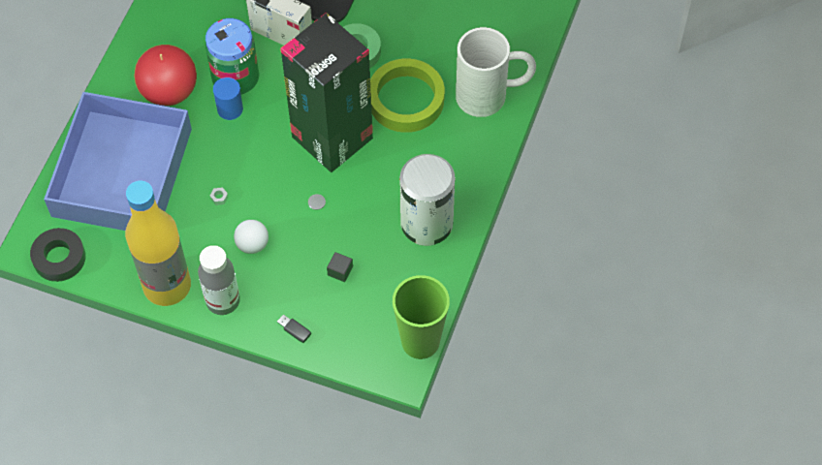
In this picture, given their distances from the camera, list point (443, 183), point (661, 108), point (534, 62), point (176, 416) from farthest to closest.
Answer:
point (661, 108) > point (176, 416) > point (534, 62) > point (443, 183)

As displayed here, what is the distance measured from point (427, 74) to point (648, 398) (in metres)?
0.939

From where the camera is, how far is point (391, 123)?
7.009 feet

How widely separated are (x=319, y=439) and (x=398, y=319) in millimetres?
966

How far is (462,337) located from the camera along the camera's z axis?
2.913 m

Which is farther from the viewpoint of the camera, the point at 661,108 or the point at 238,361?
the point at 661,108

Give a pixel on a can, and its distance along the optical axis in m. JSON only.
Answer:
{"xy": [426, 200], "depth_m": 1.964}

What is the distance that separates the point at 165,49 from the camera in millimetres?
2124

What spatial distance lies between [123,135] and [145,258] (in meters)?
0.283

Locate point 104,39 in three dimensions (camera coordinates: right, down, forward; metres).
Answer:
(-0.599, -0.378, 3.218)

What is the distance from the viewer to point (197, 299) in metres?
2.034

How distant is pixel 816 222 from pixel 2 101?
5.081 ft

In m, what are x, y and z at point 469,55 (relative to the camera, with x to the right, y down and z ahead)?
(0.076, -0.229, 2.137)

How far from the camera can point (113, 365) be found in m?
2.890

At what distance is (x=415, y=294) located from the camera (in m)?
1.949

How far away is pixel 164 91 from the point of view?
83.26 inches

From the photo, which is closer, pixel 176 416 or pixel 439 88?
pixel 439 88

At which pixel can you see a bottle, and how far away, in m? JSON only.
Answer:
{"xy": [218, 281], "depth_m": 1.950}

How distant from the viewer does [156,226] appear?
6.187ft
